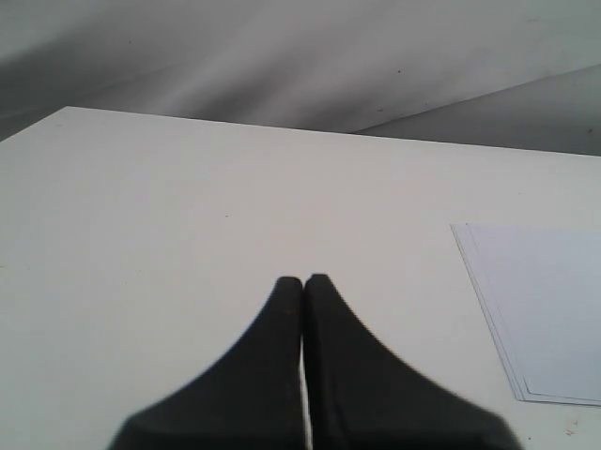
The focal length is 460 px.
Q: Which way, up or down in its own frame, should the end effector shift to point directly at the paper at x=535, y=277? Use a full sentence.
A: For pointing at the paper at x=535, y=277, the required vertical shift in the tool frame is down.
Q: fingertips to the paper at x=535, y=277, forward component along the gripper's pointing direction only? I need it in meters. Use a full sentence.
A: Measured along the approach axis, the fingertips are short of the paper at x=535, y=277 by 0.273m.
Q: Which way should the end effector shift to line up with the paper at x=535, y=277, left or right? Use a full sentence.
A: To bring the tool in line with the paper at x=535, y=277, nudge it right.
